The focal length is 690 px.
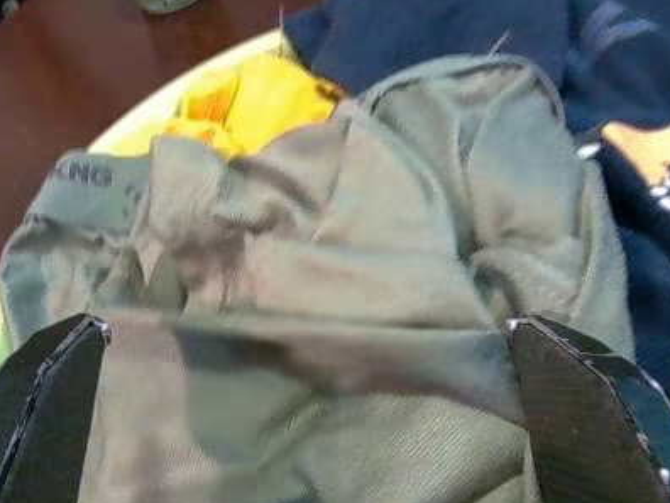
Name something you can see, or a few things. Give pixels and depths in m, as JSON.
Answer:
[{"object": "grey-green garment", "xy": [359, 288], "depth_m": 0.132}]

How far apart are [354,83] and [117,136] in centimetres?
12.5

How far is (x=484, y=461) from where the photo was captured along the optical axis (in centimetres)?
11.0

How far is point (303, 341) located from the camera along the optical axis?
0.425ft

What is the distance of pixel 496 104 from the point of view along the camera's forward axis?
0.171 meters

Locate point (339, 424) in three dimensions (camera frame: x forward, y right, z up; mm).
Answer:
(128, 1, -32)

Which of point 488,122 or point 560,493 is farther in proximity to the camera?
point 488,122

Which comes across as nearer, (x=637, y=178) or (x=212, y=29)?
(x=637, y=178)

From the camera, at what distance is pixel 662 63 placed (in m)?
0.202

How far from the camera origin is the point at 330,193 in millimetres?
158

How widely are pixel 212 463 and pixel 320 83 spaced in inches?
6.51

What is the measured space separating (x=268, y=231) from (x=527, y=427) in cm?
9.1

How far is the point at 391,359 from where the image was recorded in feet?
0.394

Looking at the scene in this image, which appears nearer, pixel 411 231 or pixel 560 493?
pixel 560 493

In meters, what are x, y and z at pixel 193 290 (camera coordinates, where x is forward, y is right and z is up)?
(0.181, -0.038, -0.010)

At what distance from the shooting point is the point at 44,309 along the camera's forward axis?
0.229 meters

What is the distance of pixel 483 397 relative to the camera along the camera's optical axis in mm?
114

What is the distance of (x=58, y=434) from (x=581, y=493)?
0.068 metres
